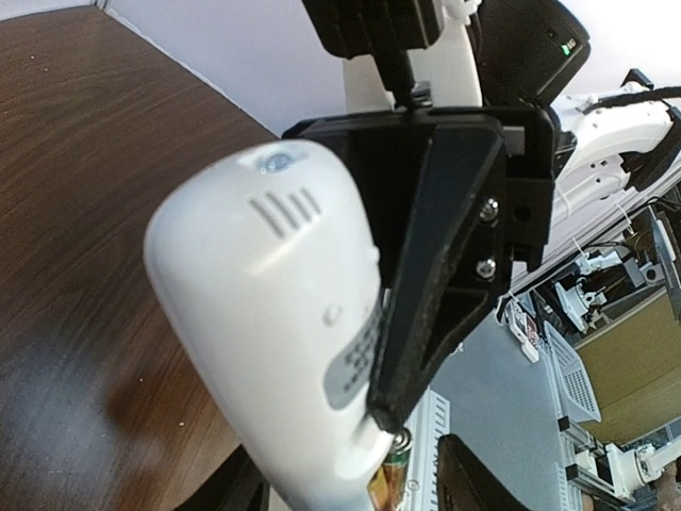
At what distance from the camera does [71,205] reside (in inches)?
9.59

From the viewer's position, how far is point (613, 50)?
0.403 meters

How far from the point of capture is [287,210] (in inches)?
1.79

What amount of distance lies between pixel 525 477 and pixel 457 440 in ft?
1.652

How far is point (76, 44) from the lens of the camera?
33.9 cm

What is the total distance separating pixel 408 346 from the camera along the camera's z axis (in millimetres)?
66

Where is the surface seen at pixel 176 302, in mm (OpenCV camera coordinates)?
(-22, 5, 42)

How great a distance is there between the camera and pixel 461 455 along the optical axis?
0.252 ft

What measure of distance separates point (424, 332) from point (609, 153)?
0.289 meters

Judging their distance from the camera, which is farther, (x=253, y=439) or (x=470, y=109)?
(x=470, y=109)

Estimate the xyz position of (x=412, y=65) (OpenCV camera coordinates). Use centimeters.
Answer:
(2.1, -6.8, 10.7)

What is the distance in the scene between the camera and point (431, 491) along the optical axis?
1.048ft

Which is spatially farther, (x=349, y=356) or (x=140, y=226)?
(x=140, y=226)

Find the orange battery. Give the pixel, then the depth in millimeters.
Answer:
(381, 481), 80 millimeters

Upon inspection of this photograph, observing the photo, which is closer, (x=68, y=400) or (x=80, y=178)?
(x=68, y=400)

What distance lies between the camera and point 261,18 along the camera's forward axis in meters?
0.478

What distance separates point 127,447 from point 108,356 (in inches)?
2.59

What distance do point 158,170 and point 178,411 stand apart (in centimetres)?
24.6
